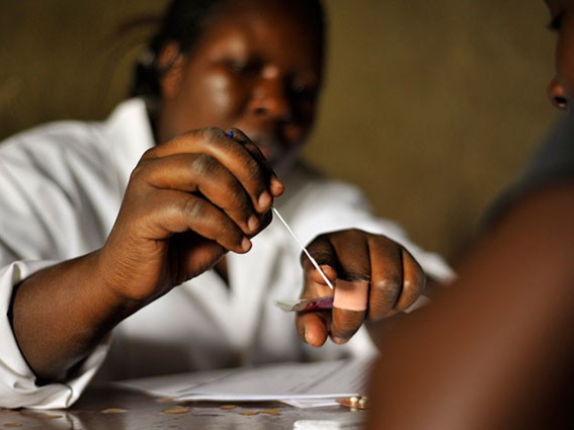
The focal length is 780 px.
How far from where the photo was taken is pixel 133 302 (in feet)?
2.22

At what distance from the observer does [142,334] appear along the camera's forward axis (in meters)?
1.05

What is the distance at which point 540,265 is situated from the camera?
248 millimetres

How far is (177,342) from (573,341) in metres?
0.87

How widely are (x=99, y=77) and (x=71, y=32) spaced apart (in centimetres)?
12

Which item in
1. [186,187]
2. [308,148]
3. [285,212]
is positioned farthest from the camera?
[308,148]

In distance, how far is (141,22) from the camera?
162 centimetres

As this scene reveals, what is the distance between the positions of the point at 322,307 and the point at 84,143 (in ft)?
2.20

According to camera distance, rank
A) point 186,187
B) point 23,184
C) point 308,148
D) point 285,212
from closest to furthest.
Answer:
point 186,187 < point 23,184 < point 285,212 < point 308,148

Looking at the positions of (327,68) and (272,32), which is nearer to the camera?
(272,32)

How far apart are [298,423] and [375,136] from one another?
5.61ft

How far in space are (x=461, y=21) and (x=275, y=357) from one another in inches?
53.7

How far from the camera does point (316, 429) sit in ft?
1.79

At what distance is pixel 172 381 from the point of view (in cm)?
84

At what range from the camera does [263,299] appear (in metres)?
1.18

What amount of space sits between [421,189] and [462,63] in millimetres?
373

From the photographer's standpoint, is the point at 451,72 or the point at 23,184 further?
the point at 451,72

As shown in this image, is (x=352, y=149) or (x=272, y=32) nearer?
(x=272, y=32)

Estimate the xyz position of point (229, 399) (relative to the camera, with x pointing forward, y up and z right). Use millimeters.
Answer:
(704, -166, -52)

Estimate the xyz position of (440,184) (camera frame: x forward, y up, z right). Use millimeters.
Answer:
(2223, 86, 436)

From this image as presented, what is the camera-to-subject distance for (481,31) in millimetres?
2208

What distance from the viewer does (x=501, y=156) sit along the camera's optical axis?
2.23 metres

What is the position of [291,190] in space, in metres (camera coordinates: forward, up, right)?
(1.40, 0.04, 0.01)
